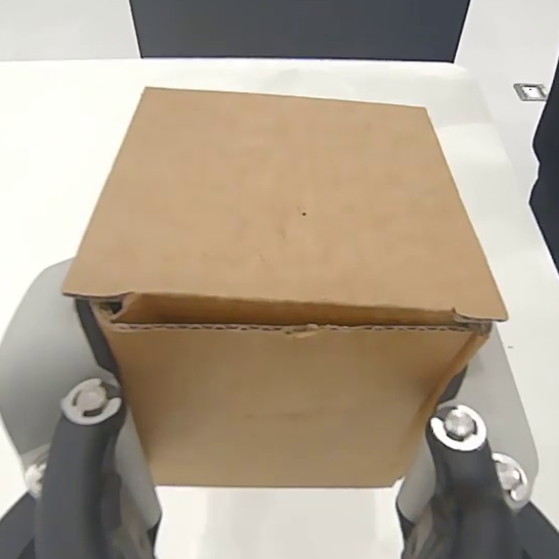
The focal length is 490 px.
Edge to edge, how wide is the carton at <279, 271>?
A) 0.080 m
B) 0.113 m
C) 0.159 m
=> A
